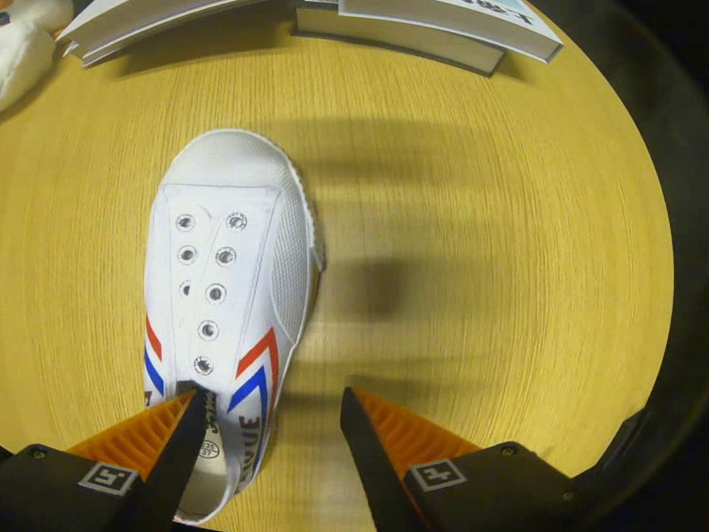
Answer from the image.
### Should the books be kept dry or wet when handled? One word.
Dry

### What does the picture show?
A white shoe with red and blue stripes lies on a round wooden table between a gripper's orange-padded fingers, with books at the far edge.

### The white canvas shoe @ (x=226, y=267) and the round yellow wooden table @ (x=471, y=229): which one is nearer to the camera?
white canvas shoe

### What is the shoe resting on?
The shoe is on the wooden table.

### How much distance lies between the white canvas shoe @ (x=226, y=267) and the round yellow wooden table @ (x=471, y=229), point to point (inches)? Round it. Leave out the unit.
6

